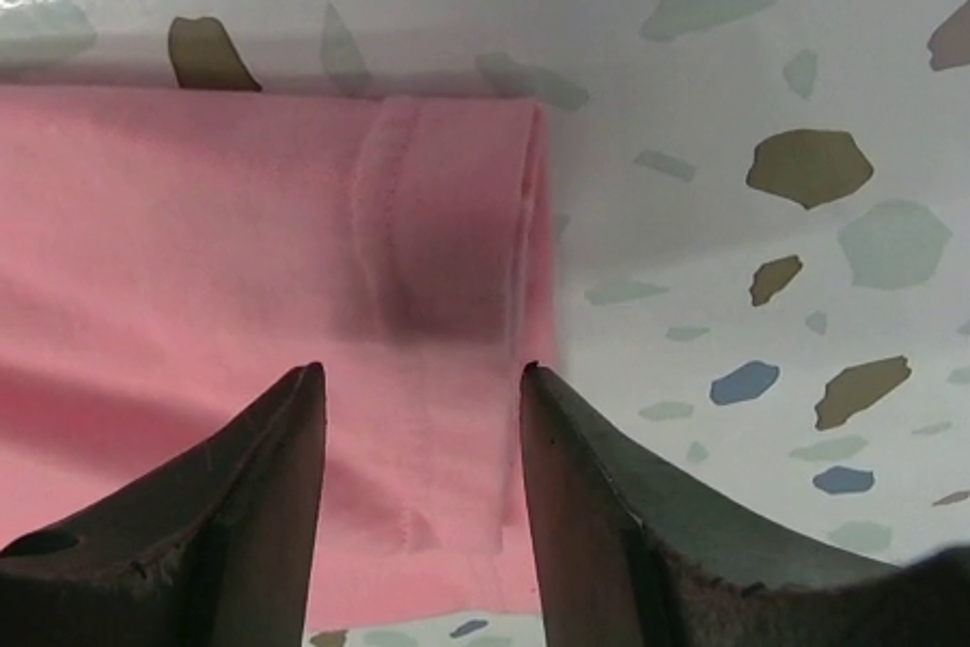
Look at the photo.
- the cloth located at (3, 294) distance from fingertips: 7.9 cm
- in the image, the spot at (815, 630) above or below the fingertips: below
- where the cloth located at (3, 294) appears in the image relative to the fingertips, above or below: above
